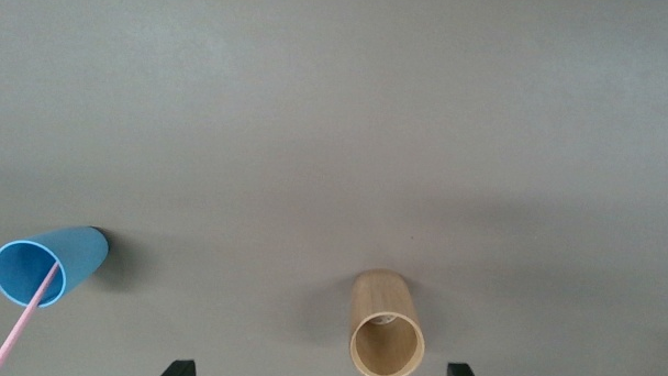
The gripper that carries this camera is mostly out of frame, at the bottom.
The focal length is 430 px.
the tan-brown cylinder cup at (386, 330) lateral position vs fingertips	5.6 centimeters right
the chopstick at (23, 320) side relative to gripper (left/right)	left
forward distance from the jaw tips along the approach axis to the chopstick at (23, 320)	28.2 centimeters
